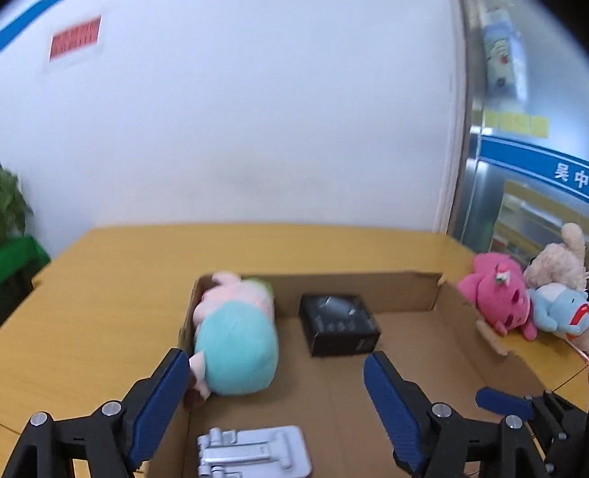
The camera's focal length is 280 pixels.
From where the picture was taken, the black box at x=338, y=324 is about 14.6 in away.
From where the picture was taken, the wooden table at x=94, y=307 is about 16.1 in away.
From where the picture was taken, the surface at x=76, y=277 is about 19.5 in away.
From where the picture was taken, the open cardboard box at x=445, y=348 is about 15.4 in away.
